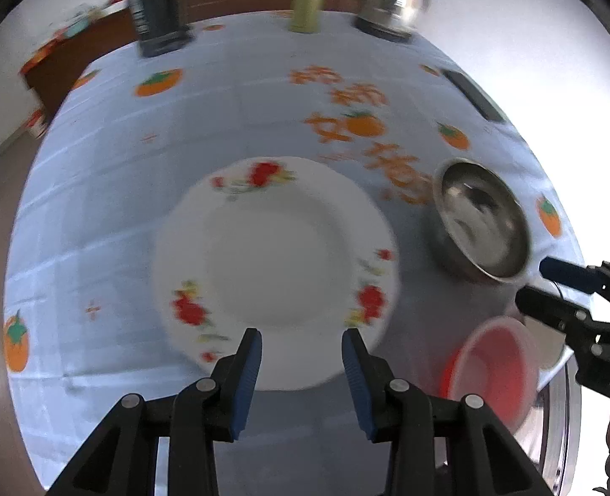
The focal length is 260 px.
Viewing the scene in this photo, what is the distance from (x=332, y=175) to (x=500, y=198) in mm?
188

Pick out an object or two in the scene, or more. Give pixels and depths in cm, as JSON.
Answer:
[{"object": "pink bowl", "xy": [495, 375], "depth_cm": 19.1}, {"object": "steel bowl", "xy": [482, 223], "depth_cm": 22.7}]

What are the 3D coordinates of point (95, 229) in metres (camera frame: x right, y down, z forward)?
(-0.234, -0.027, 0.220)

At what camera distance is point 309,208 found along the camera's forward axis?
8.59 inches

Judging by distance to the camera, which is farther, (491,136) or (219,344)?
(491,136)

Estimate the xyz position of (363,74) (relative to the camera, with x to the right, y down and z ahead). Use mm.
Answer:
(100, -296, 359)

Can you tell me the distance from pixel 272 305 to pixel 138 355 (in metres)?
0.13

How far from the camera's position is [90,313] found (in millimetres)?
187

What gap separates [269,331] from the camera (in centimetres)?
18.5

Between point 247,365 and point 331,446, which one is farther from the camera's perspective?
point 331,446

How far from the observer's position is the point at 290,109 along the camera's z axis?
0.989ft

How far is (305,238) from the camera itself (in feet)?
0.71

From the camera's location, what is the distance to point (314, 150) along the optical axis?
0.28 m

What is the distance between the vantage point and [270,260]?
20.7cm

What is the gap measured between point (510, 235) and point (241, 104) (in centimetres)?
35.9

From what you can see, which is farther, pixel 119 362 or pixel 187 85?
pixel 187 85

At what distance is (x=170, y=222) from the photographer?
0.596ft

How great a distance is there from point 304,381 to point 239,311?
0.07 meters
